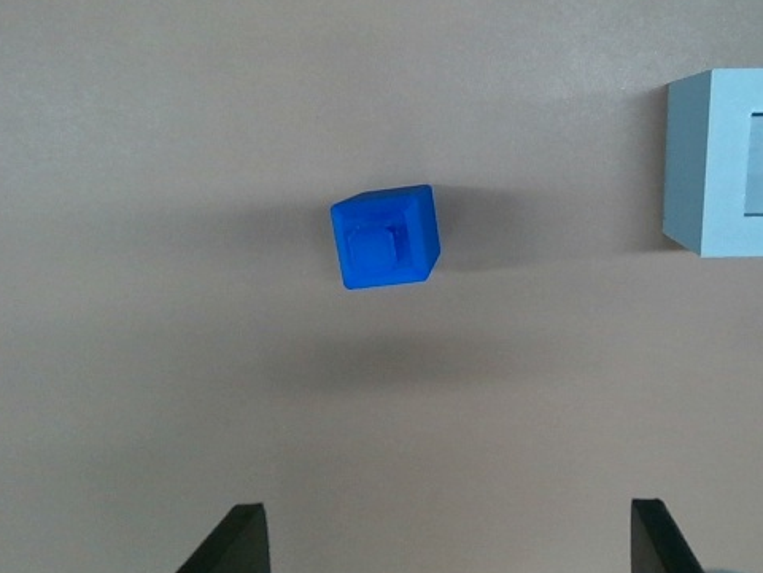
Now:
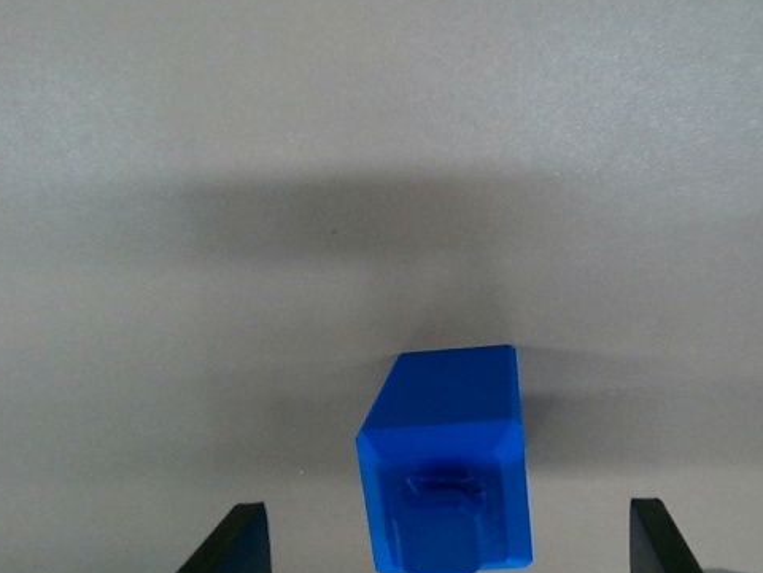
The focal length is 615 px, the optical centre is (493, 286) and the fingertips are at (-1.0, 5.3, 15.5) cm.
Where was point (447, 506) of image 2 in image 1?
[375, 232]
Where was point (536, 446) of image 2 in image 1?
[448, 251]
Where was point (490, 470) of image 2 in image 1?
[401, 223]
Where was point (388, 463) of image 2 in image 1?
[347, 221]
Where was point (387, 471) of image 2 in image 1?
[347, 226]
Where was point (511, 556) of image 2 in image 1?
[414, 273]
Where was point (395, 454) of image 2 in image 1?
[350, 215]
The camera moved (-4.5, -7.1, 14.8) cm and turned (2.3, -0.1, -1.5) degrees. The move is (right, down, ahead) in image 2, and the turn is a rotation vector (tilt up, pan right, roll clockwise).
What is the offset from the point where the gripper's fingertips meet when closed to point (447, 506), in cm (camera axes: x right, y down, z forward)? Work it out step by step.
Match in image 1: (375, 232)
Lens distortion: small
With the camera's turn undone = (375, 232) rotated by (-2.3, 0.1, 1.5) degrees = (378, 254)
Shift in y = 254 − 506 = -252 px
Pixels from centre = 254 − 286 = -32 px
Depth = (focal length × move down − pixels from centre × move ahead) / shift = (615 × (-7.1) − (-32) × 14.8) / (-252) = (-4366.5 − (-473.6)) / (-252) = -3892.9 / (-252) = 15.4 cm
Right of the camera = (x − centre x) × depth / focal length = (447 − 493) × 15.4 / 615 = -1.2 cm
Down from the camera = (y − centre y) × depth / focal length = (506 − 286) × 15.4 / 615 = 5.5 cm
Offset = (right, down, depth) − fingertips = (-1.2, 5.5, 15.4) − (-1.0, 5.3, 15.5) = (-0.2, 0.2, -0.1) cm
Between the fingers? yes
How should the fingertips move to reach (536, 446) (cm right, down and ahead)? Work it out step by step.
Match in image 1: (448, 251)
Lens distortion: small
With the camera's turn undone = (448, 251) rotated by (-2.3, 0.1, 1.5) degrees = (450, 275)
Shift in y = 275 − 446 = -171 px
Pixels from centre = 275 − 286 = -11 px
Depth = (focal length × move down − pixels from centre × move ahead) / shift = (615 × (-7.1) − (-11) × 14.8) / (-171) = (-4366.5 − (-162.8)) / (-171) = -4203.7 / (-171) = 24.6 cm
Right of the camera = (x − centre x) × depth / focal length = (536 − 493) × 24.6 / 615 = 1.7 cm
Down from the camera = (y − centre y) × depth / focal length = (446 − 286) × 24.6 / 615 = 6.4 cm
Offset = (right, down, depth) − fingertips = (1.7, 6.4, 24.6) − (-1.0, 5.3, 15.5) = (2.7, 1.1, 9.1) cm
Between the fingers? no
